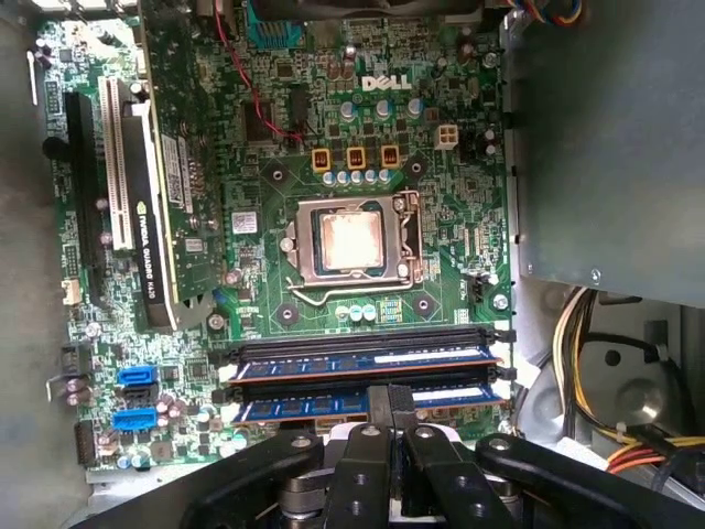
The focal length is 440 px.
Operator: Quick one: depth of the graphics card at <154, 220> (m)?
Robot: 0.164 metres
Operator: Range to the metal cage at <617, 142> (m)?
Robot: 0.158 metres
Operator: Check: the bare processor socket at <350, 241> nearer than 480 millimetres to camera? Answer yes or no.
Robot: Yes
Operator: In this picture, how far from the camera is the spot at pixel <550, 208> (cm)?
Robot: 21.2 centimetres
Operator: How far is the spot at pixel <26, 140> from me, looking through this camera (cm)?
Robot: 21.5 centimetres
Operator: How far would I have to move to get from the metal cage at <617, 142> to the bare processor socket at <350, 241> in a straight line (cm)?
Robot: 12.8 centimetres
